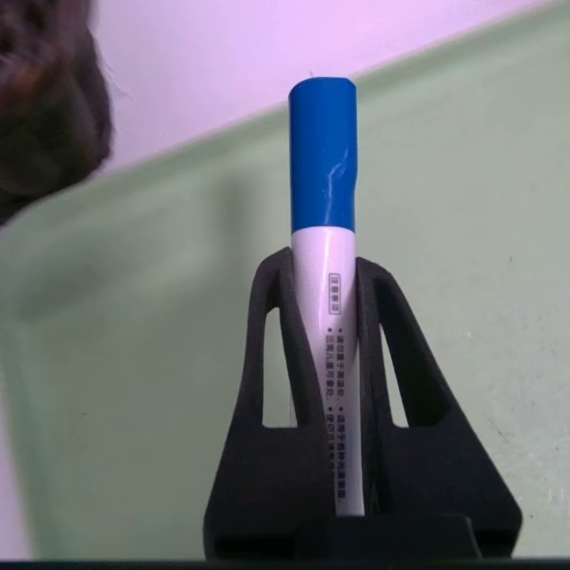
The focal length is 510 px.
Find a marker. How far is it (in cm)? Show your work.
Position in the image: (321, 100)
Edge pixels: (297, 297), (356, 296)
Apparent size = √((356 - 297)² + (297 - 296)²) = 59 px
True size ≈ 1.3 cm
Distance from the camera = focal length × true size / apparent size = 510 × 1.3 / 59 = 11.2 cm
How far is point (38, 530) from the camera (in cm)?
17.7
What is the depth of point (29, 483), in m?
0.181
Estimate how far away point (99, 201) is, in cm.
20.5
